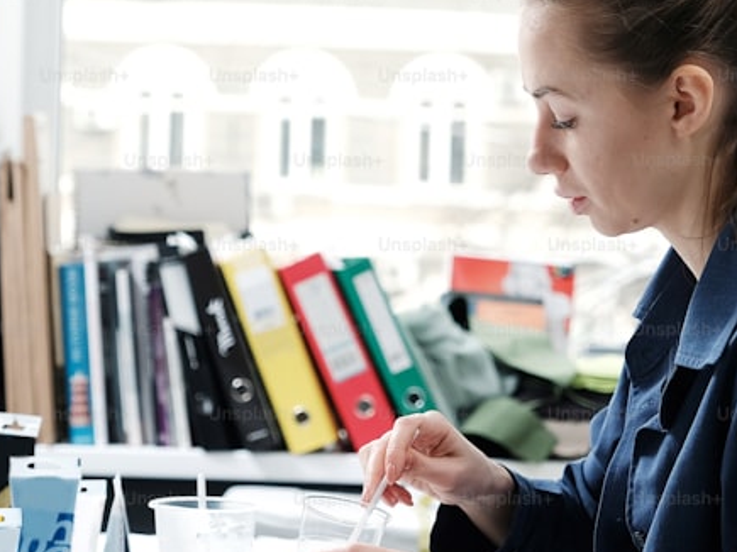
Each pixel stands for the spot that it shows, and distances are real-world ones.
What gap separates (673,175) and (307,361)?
137cm

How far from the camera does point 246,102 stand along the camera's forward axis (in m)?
3.03

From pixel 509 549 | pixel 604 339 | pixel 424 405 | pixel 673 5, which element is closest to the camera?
pixel 673 5

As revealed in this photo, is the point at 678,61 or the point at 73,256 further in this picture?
the point at 73,256

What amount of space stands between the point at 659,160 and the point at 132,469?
4.96 ft

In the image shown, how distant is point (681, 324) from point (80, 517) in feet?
1.97

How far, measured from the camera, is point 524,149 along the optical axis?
10.1ft

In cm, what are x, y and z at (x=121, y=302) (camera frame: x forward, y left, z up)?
(268, 42, -4)

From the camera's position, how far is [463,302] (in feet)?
9.35

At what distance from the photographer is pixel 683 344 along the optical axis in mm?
1287

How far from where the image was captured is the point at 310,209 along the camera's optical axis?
10.0 feet

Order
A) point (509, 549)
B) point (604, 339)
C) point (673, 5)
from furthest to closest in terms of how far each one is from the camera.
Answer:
point (604, 339) → point (509, 549) → point (673, 5)

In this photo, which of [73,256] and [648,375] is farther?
[73,256]

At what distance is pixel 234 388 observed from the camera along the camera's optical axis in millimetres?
2653

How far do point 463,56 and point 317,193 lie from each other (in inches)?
15.3

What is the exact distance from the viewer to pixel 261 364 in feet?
8.75

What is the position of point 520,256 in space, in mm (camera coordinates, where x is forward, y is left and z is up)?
(3049, -293, 38)

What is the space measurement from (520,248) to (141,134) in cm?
76

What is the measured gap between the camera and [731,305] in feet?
4.09

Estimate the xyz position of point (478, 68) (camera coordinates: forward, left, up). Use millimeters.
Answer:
(3064, -213, 402)

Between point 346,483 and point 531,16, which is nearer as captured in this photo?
point 531,16

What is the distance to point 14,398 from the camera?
2.65 m

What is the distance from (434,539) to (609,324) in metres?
1.54
